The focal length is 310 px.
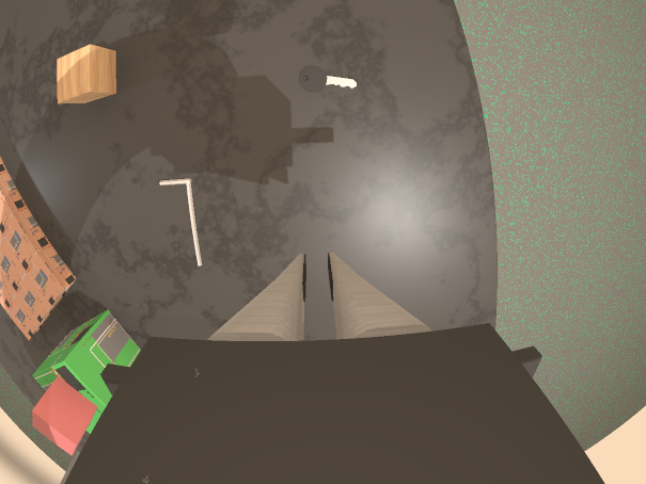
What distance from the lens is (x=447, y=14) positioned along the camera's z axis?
0.169 meters

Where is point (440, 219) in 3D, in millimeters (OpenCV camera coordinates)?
(93, -18, 230)

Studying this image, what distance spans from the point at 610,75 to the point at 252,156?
175.7cm

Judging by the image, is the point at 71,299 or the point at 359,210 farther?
the point at 71,299

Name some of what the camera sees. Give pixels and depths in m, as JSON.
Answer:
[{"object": "book", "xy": [18, 251], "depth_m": 0.207}, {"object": "box", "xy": [89, 359], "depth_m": 0.206}, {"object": "hex key", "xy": [190, 210], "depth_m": 0.219}, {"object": "cube", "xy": [63, 415], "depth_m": 0.164}, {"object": "block", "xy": [85, 75], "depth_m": 0.145}]

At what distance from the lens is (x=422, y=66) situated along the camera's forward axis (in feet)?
0.611

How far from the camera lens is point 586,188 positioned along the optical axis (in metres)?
1.073

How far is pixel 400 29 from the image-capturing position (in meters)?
0.176

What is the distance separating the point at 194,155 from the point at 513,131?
47.48 inches

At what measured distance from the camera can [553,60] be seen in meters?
0.862

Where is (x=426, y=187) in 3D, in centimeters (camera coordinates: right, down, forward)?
(7.8, -4.2, 22.0)

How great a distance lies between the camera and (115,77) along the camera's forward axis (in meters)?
0.177

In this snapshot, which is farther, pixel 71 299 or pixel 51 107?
pixel 71 299

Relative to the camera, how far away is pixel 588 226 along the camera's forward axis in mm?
1148

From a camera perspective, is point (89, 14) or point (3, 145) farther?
point (3, 145)

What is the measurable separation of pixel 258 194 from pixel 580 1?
1719 mm

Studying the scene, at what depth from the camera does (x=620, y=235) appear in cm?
117.5

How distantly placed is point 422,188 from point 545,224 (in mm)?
1310
